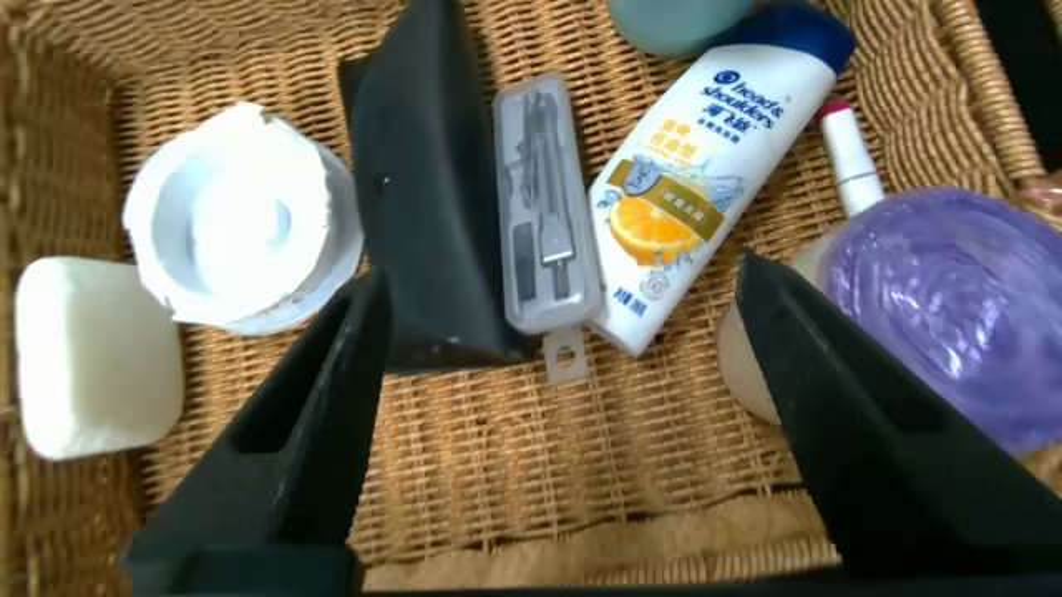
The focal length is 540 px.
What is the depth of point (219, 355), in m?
0.271
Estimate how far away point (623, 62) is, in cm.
27.2
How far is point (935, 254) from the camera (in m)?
0.125
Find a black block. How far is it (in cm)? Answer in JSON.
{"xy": [422, 198], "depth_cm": 23.9}
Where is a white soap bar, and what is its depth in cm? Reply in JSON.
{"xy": [92, 359], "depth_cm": 22.2}
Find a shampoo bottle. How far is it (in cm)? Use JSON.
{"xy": [706, 166], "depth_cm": 21.6}
